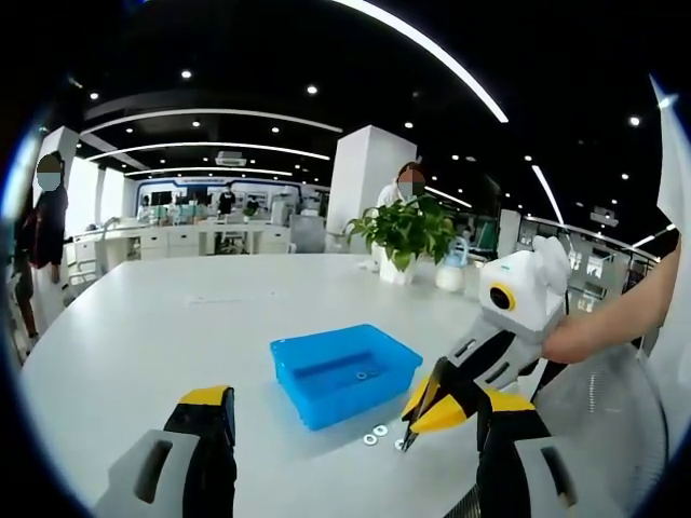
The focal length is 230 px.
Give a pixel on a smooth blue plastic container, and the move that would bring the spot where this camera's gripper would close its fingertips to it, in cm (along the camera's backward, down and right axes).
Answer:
[323, 401], offset (-8.1, 5.8, -3.7)

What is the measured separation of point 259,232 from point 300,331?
8.267 feet

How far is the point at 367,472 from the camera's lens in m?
0.162

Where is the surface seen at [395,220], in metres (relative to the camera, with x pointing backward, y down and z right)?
(-0.737, -0.202, 0.128)

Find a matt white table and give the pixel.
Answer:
(163,335)

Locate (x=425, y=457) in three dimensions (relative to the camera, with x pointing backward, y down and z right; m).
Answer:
(-0.180, 0.187, 0.072)

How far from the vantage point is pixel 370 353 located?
1.189ft

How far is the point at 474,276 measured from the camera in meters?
0.699

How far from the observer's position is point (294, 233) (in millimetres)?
2615

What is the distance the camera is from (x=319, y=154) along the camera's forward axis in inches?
170.37

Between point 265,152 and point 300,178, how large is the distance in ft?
3.371

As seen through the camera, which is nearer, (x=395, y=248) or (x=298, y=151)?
(x=395, y=248)

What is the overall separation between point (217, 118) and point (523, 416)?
4.325 metres

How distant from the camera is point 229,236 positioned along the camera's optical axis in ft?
12.778

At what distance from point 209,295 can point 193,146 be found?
4.959 meters

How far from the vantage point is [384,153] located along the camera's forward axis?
9.642 ft

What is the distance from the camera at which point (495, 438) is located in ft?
0.188

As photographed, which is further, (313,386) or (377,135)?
(377,135)
